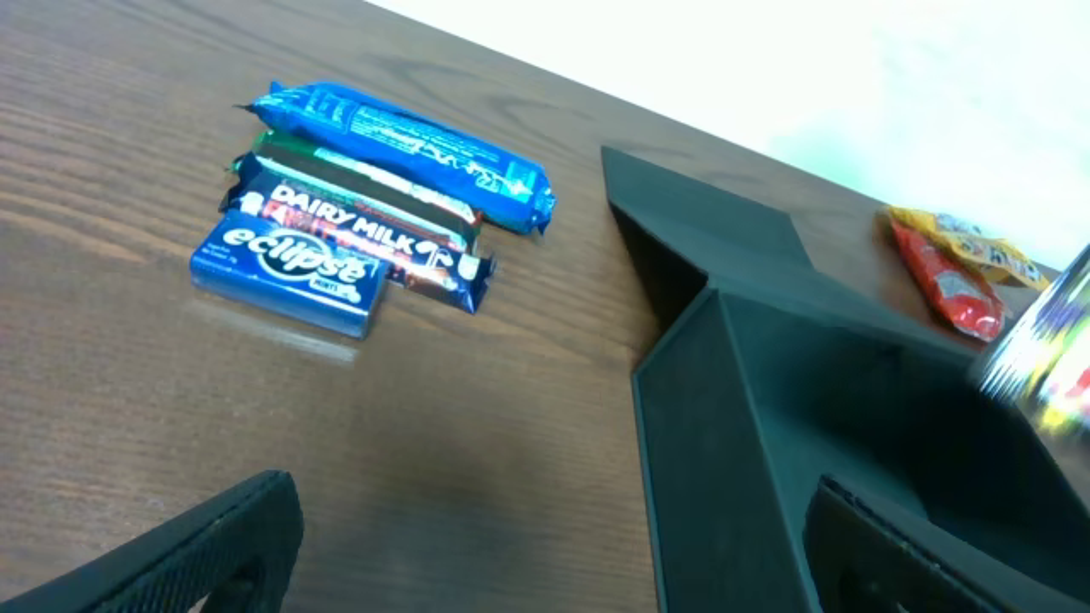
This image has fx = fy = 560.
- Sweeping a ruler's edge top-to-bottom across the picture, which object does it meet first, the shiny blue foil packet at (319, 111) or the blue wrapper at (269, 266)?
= the shiny blue foil packet
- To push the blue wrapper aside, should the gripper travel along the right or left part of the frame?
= left
